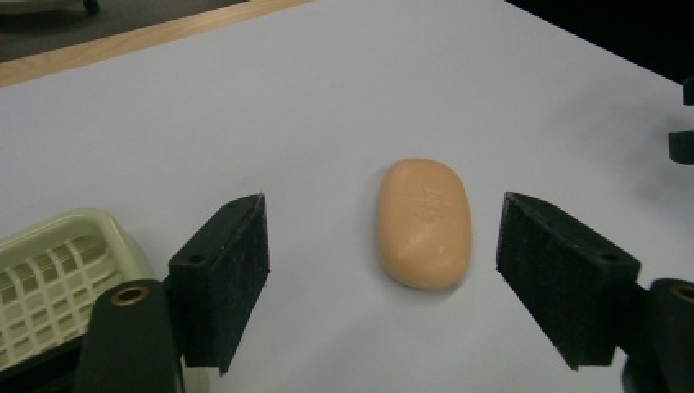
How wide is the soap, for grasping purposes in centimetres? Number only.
5.5

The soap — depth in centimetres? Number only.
20.0

